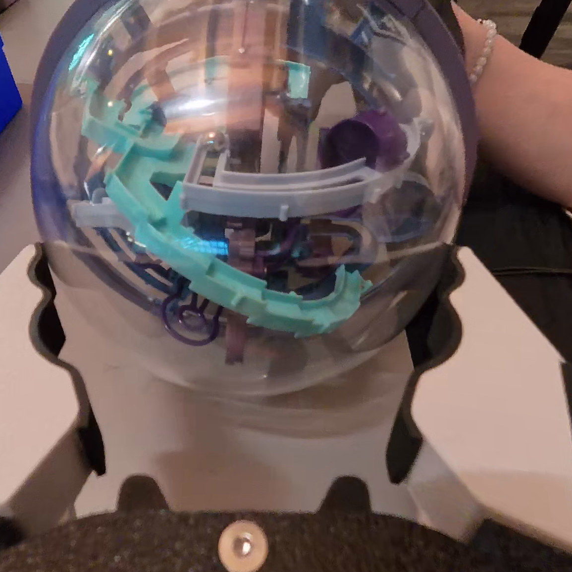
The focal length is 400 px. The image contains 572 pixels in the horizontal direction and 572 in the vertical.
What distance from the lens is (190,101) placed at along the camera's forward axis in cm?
10.1

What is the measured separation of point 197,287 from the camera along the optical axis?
0.342ft

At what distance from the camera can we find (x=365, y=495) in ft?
0.207

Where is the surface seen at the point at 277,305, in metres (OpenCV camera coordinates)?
(-0.003, 0.005, 0.108)

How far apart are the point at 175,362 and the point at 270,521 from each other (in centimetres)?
7.3

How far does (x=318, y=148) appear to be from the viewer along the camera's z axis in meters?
0.105

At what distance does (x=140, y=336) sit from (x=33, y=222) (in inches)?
8.30

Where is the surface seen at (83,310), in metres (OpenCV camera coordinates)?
(-0.064, 0.008, 0.118)

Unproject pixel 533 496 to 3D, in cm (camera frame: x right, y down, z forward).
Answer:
(3.6, 3.1, 6.5)

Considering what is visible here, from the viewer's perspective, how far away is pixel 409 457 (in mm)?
73

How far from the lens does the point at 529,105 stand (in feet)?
0.986

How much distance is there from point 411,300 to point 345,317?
0.022m

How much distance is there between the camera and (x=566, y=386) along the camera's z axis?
0.275ft

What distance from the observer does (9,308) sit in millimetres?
89

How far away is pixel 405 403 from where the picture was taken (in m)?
0.077
